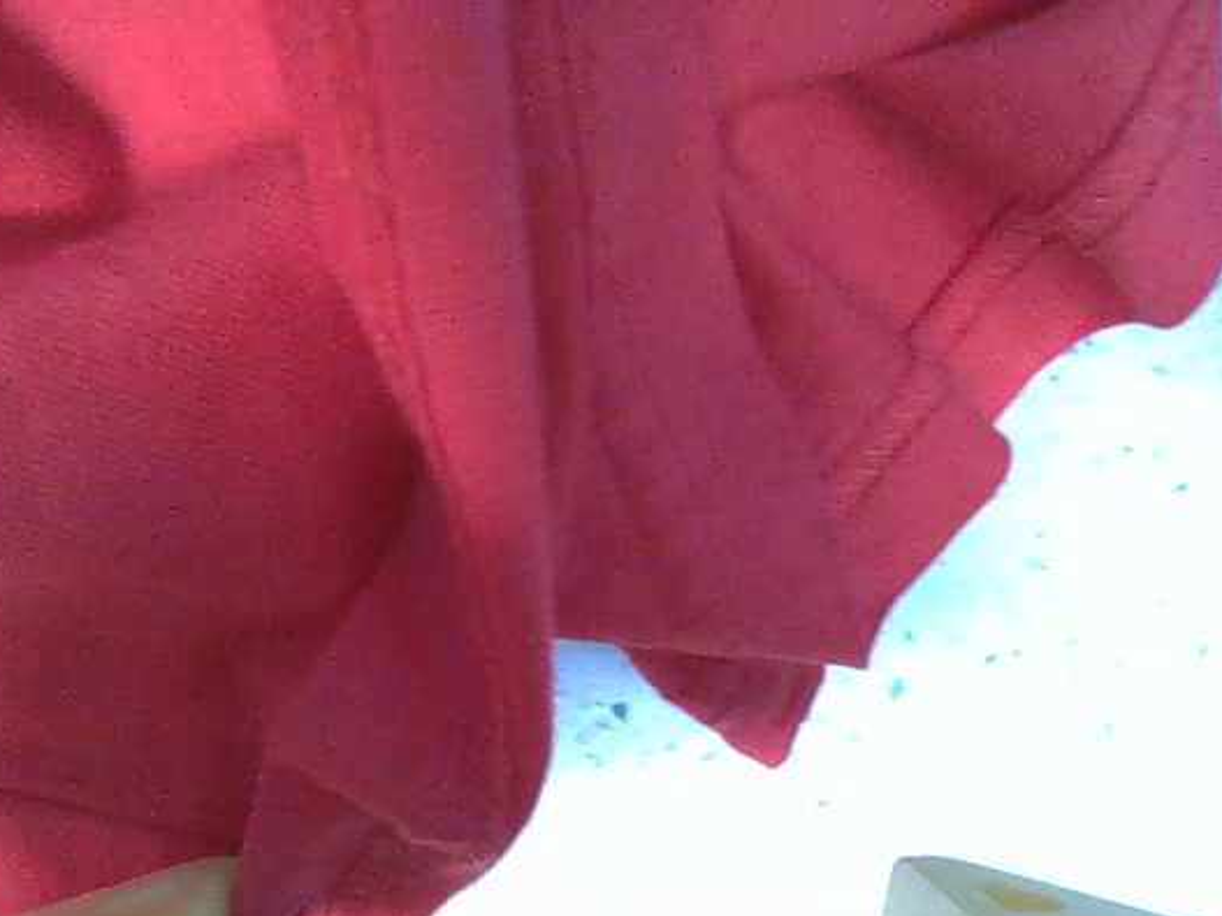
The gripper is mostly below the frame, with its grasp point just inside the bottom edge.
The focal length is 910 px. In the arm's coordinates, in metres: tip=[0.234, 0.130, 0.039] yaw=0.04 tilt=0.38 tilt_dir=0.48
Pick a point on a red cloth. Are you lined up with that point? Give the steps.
Red cloth: pixel (297, 358)
Spot straight below the gripper: (500, 772)
Offset right in the image ~ -0.021 m
Offset up in the image ~ 0.055 m
Image right, in the arm's axes = (cos(yaw), sin(yaw)) = (cos(0.04), sin(0.04)) = (0.999, 0.040)
Image up, in the arm's axes = (-sin(yaw), cos(yaw)) = (-0.040, 0.999)
Move = offset right * image right + offset up * image up = -0.021 * (0.999, 0.040) + 0.055 * (-0.040, 0.999) = (-0.023, 0.054) m
Target = tip + move = (0.234, 0.130) + (-0.023, 0.054) = (0.211, 0.184) m
Distance to move = sqrt((-0.023)**2 + 0.054**2) = 0.059 m
Lined up (within 0.02 m)? 0.059 >= 0.02, so no
